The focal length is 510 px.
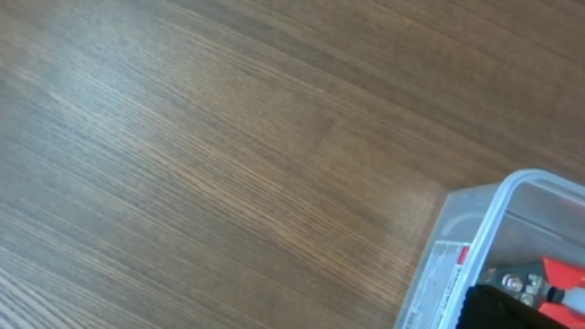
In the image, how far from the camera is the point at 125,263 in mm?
370

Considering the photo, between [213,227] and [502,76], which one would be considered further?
[502,76]

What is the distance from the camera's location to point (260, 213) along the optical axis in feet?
1.266

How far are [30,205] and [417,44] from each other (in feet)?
1.056

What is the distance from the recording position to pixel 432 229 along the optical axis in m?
0.403

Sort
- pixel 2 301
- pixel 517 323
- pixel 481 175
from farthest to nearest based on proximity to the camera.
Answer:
pixel 481 175 > pixel 2 301 > pixel 517 323

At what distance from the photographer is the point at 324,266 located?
1.278ft

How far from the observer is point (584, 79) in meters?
0.428

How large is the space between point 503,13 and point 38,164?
38.2 centimetres

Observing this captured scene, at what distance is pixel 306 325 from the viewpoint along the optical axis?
385mm

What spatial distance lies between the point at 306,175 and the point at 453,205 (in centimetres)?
10.5

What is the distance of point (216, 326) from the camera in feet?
1.233

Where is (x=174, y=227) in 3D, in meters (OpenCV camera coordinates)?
(-0.088, 0.047, 0.377)

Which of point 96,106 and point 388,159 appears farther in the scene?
point 388,159

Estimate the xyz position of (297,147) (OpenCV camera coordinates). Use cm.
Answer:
(0.2, -1.4, 39.4)

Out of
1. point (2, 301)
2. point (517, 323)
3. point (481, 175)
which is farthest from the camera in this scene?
point (481, 175)

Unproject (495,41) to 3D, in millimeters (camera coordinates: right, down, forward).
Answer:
(158, -98, 421)

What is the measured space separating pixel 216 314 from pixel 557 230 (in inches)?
10.20

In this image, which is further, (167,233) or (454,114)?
(454,114)

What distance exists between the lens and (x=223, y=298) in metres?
0.378

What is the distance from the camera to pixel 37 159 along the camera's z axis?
366mm

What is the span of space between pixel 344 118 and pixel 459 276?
0.145 meters

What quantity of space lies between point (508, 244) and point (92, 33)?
0.354 metres
